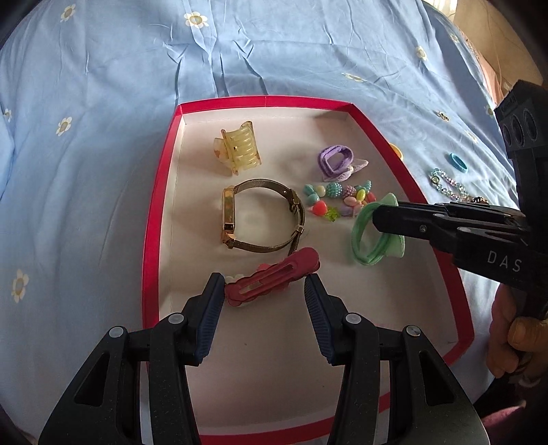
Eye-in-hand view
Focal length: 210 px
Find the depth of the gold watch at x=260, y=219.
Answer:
15.4 centimeters.
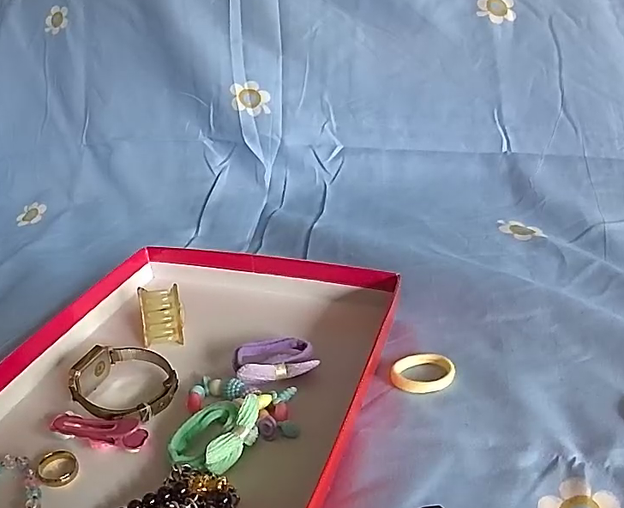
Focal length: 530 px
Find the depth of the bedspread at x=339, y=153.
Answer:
58.0 centimeters.
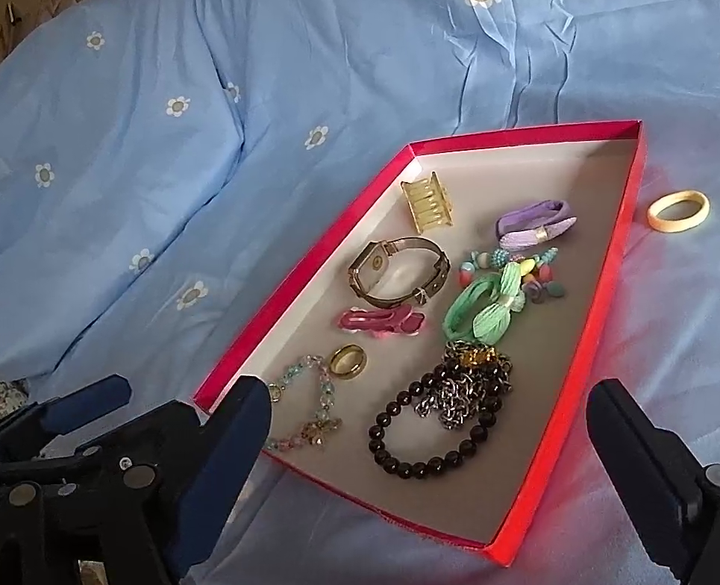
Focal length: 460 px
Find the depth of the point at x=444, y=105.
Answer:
52.0 centimeters.
